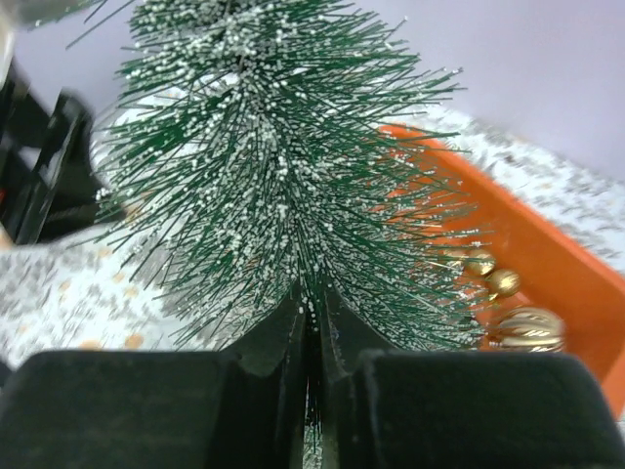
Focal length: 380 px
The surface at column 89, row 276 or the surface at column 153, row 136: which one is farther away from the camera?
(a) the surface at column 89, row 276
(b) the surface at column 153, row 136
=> a
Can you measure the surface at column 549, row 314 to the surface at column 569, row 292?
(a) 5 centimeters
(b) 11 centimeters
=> a
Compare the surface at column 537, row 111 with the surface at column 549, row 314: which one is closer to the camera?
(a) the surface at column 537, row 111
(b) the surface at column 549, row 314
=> b
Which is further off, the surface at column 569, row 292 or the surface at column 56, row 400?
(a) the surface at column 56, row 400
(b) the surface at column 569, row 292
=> b
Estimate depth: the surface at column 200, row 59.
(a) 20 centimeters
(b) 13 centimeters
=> b
